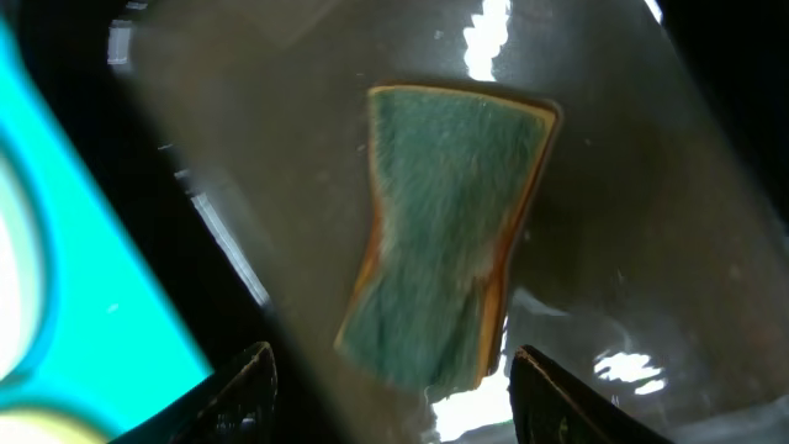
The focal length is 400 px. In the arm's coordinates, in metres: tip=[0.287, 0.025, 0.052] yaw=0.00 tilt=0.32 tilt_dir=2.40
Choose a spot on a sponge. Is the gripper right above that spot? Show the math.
Sponge: at (450, 270)
Where the gripper would land: (416, 307)
Offset right in the picture ≈ 0.010 m
Offset up in the picture ≈ 0.013 m
Picture right, in the arm's axes = (cos(yaw), sin(yaw)) = (cos(0.00), sin(0.00)) = (1.000, 0.000)
Picture up, in the arm's axes = (-sin(yaw), cos(yaw)) = (0.000, 1.000)
Move = offset right × picture right + offset up × picture up = 0.010 × (1.000, 0.000) + 0.013 × (0.000, 1.000) = (0.010, 0.013) m
New position = tip + move = (0.287, 0.025) + (0.010, 0.013) = (0.297, 0.038) m
Distance to move = √(0.010² + 0.013²) = 0.016 m
Lined up (within 0.02 m)? 0.016 < 0.02, so yes
